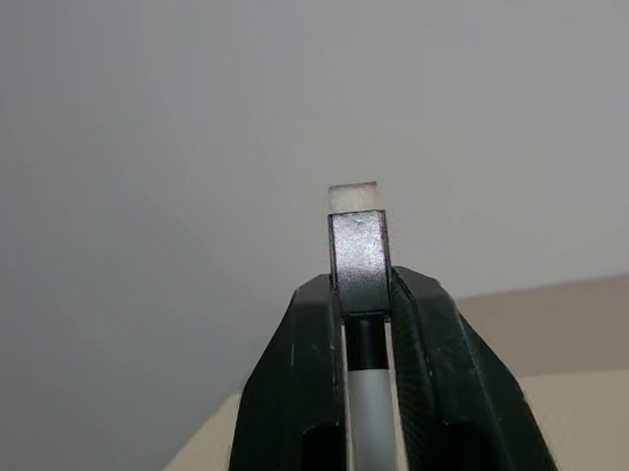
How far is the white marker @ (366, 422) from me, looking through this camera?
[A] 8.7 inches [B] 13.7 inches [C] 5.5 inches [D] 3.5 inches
D
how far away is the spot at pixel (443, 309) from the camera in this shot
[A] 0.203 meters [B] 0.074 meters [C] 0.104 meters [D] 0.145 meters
B
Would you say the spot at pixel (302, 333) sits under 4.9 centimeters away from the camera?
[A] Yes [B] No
B
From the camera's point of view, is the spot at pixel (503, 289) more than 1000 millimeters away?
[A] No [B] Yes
A
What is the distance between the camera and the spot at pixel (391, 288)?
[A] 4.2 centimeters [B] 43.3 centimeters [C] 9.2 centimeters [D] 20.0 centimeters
C
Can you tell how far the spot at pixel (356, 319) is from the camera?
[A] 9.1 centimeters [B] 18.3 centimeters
A
